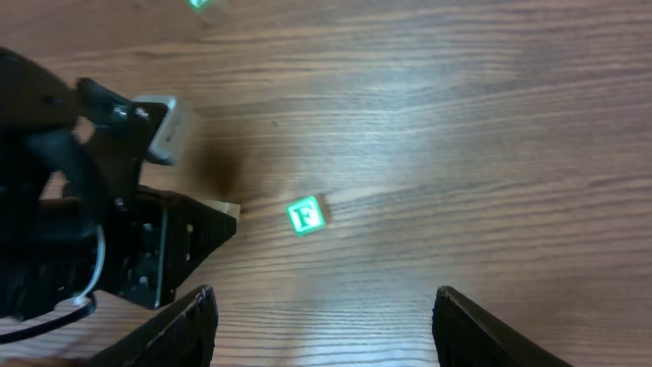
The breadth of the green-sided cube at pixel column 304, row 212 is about 3.0 centimeters.
